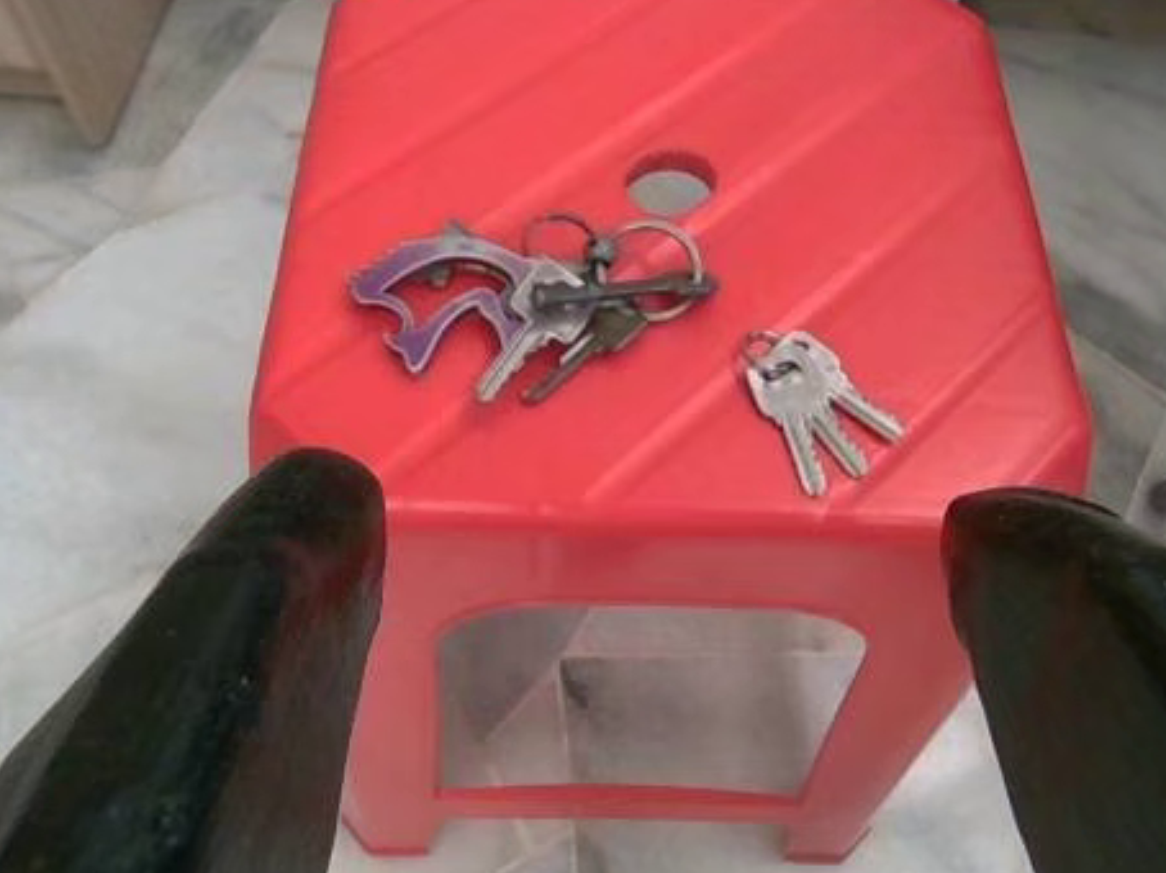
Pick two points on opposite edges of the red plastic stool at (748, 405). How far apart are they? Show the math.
Physical size: about 25.1 cm
Endpoints: (255, 397), (1085, 412)
Size in the image = sqrt((1085 - 255)^2 + (412 - 397)^2) = 830 px
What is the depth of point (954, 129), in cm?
37.4
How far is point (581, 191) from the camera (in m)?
0.35
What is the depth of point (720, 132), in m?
0.37
